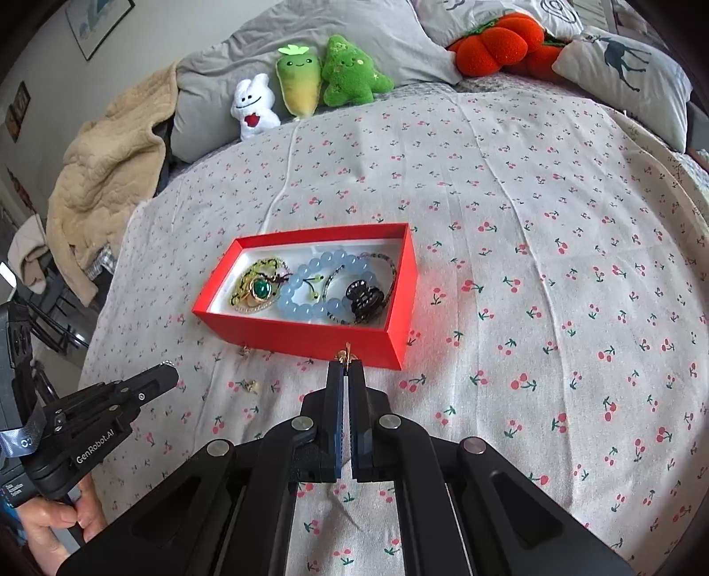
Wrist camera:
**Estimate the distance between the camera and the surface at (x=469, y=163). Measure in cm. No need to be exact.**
30

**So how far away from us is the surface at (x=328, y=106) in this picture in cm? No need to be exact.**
55

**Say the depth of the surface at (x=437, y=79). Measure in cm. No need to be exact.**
54

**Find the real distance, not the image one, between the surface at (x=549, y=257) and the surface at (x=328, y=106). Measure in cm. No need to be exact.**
61

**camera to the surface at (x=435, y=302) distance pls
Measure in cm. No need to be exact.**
21

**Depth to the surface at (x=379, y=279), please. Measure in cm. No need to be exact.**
19

